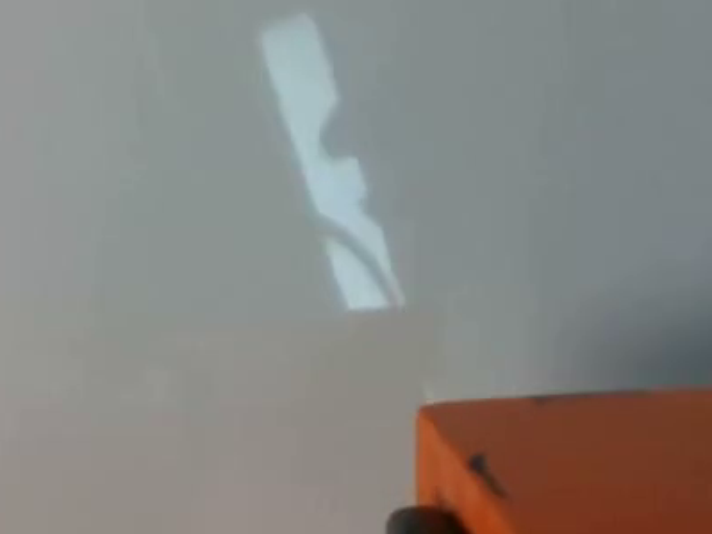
The distance from the camera to pixel (82,109) comes out to 175 mm.
Looking at pixel (636,250) and pixel (266,65), what sits nearer the lens is pixel (266,65).
Pixel (27,186) has a depth from the camera of 173 mm.
Seen from the camera, pixel (157,216) lies at a depth of 180 mm.
In camera coordinates, pixel (359,331) has a depth of 195 mm.
The actual distance between pixel (82,109) and pixel (27,186) is close to 15 mm.
Pixel (580,492) appears at a camera distance of 107 mm.
